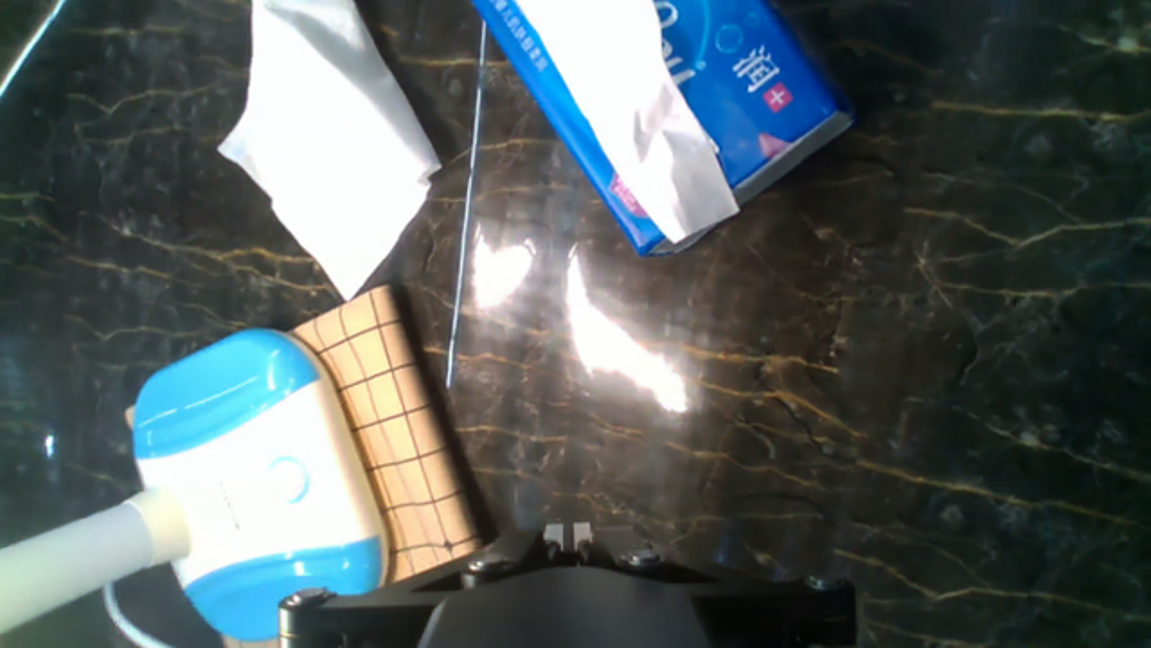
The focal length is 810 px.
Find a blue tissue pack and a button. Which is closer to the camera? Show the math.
Blue tissue pack: pixel (765, 101), depth: about 29.4 cm
Button: pixel (285, 470), depth: about 43.4 cm
Compare the depths: 29.4 < 43.4
Closer to the camera: blue tissue pack
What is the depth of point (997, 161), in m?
0.304
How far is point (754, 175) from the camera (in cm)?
30.3
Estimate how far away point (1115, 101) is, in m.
0.287
